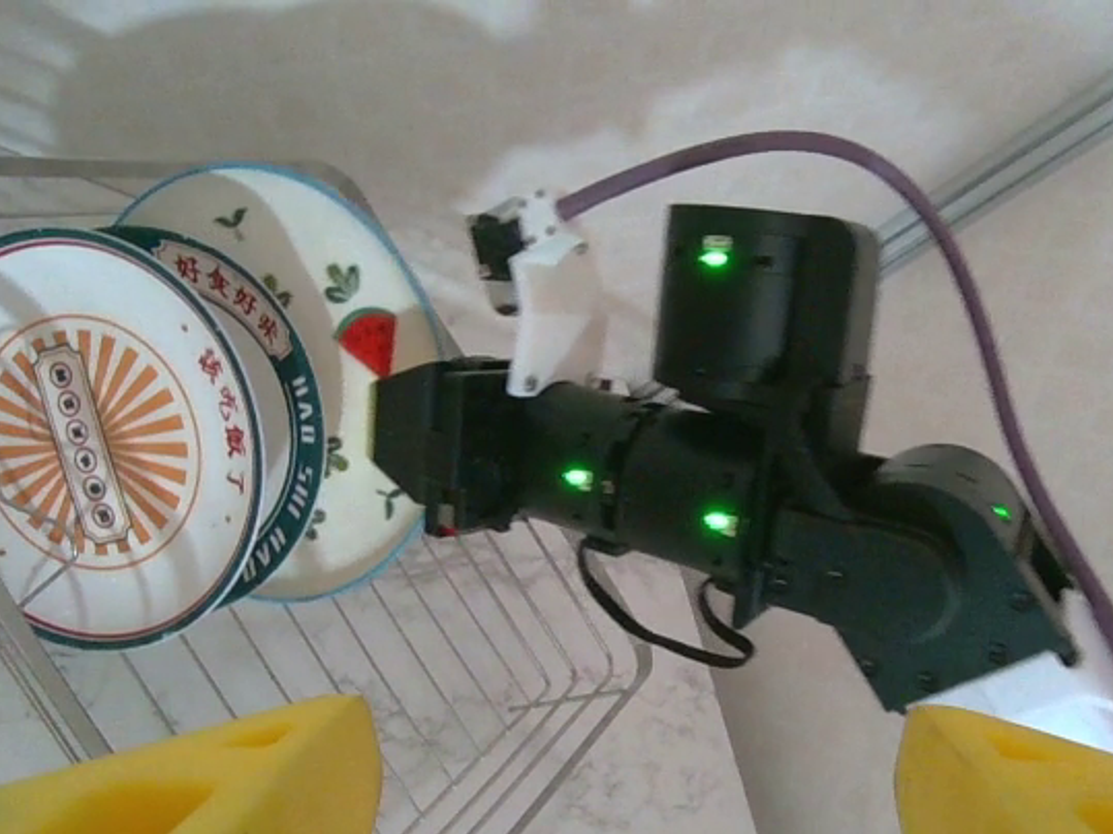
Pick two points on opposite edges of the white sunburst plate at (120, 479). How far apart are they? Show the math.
Actual size ≈ 17.5 cm
Edges: (118, 240), (118, 647)
Size in the image = 647 - 240 = 407 px
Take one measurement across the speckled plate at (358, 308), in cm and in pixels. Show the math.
Actual size ≈ 20.2 cm
Edges: (239, 166), (385, 566)
Size in the image = √((385 - 239)² + (566 - 166)²) = 426 px
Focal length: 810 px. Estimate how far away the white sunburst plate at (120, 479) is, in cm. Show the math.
Distance from the camera = focal length × actual size / size in the image = 810 × 17.5 / 407 = 34.8 cm
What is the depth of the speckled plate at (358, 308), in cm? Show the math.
Distance from the camera = focal length × actual size / size in the image = 810 × 20.2 / 426 = 38.4 cm
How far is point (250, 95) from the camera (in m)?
0.490
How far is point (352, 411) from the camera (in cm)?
39.2
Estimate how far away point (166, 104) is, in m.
0.482
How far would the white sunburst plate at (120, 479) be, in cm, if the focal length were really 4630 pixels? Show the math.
Distance from the camera = focal length × actual size / size in the image = 4630 × 17.5 / 407 = 199.1 cm
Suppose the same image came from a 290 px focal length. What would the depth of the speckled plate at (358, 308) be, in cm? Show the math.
Distance from the camera = focal length × actual size / size in the image = 290 × 20.2 / 426 = 13.8 cm
